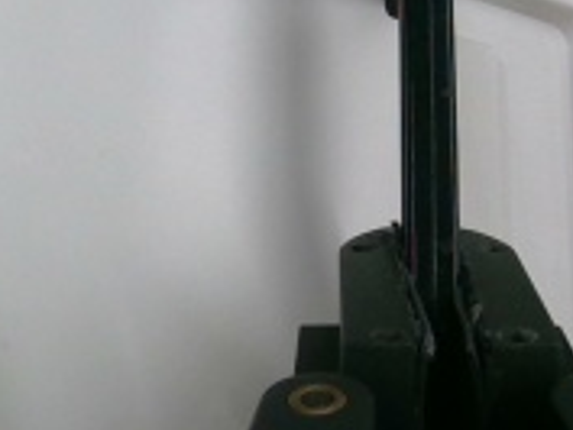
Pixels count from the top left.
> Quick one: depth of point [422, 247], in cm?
Close to 9.8 centimeters.
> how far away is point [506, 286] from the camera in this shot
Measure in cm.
Around 9.0 centimeters.
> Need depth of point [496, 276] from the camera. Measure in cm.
9.3 centimeters from the camera.
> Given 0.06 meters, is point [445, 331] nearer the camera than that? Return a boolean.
false
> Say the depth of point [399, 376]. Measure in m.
Roughly 0.079 meters from the viewpoint.
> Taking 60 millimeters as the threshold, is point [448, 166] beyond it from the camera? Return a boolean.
true
